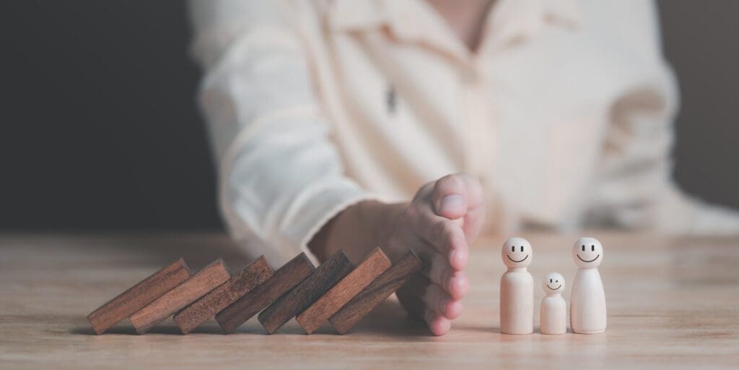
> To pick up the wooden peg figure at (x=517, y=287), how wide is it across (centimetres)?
roughly 2.1 centimetres
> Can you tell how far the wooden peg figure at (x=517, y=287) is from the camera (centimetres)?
roughly 82.7 centimetres
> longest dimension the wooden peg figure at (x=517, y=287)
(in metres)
roughly 0.062 metres
